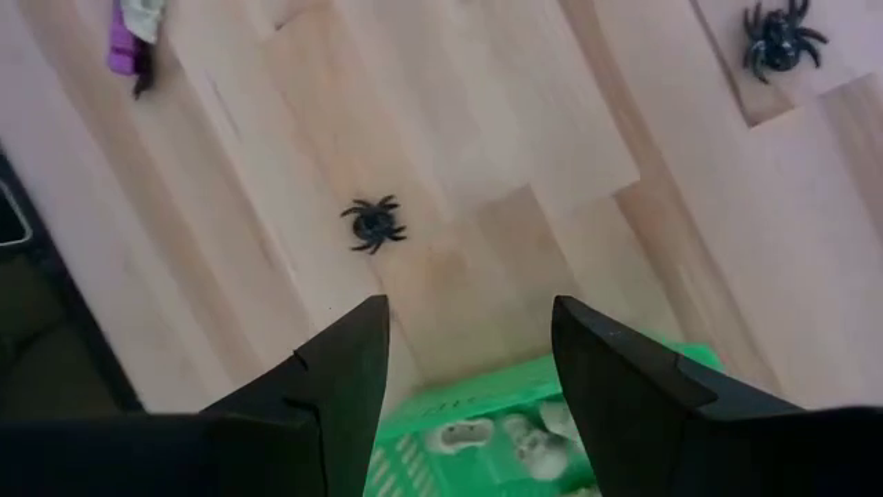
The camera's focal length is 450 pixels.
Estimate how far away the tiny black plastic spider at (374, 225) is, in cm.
22.0
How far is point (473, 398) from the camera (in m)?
0.178
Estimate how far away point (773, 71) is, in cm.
17.3
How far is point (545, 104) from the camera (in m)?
0.196
